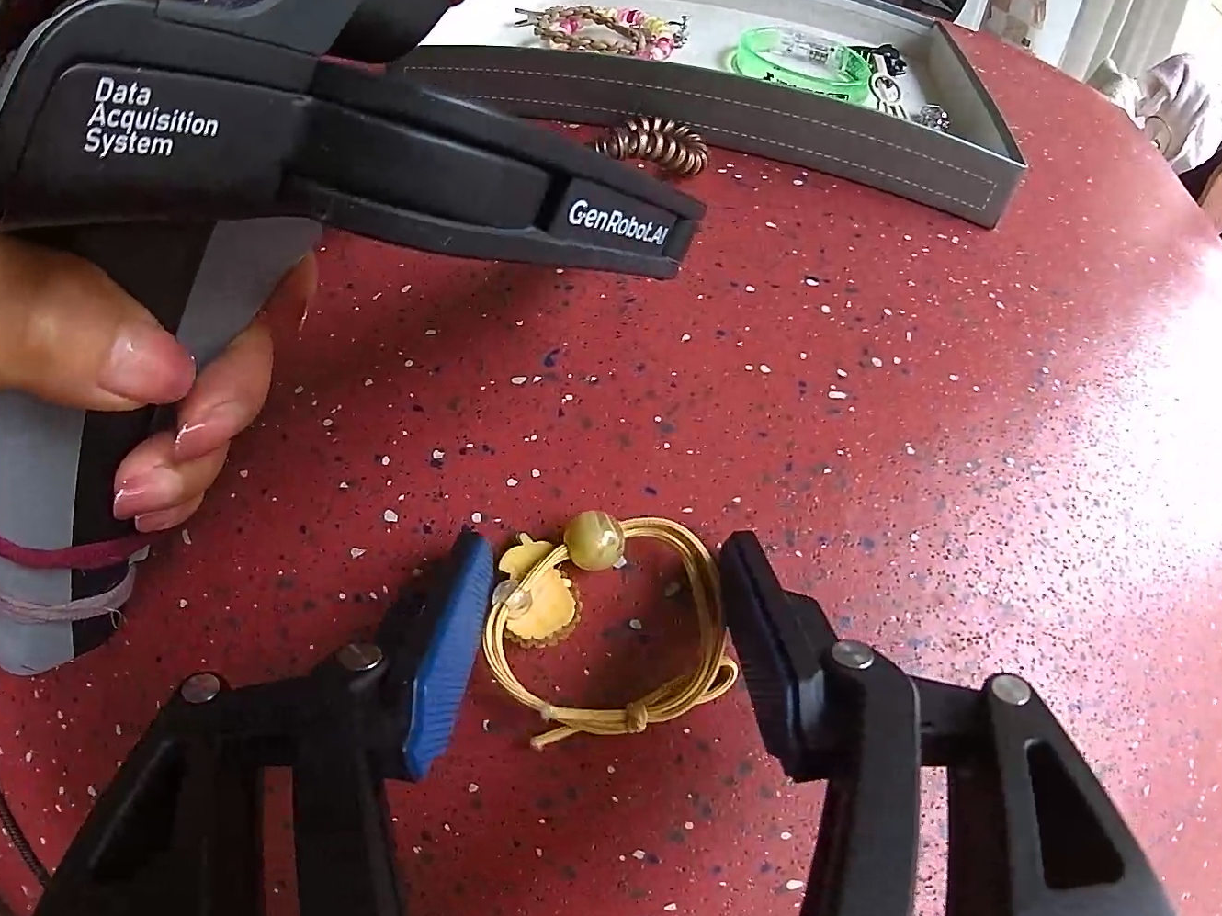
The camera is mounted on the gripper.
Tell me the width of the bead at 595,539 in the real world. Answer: 1.3 cm.
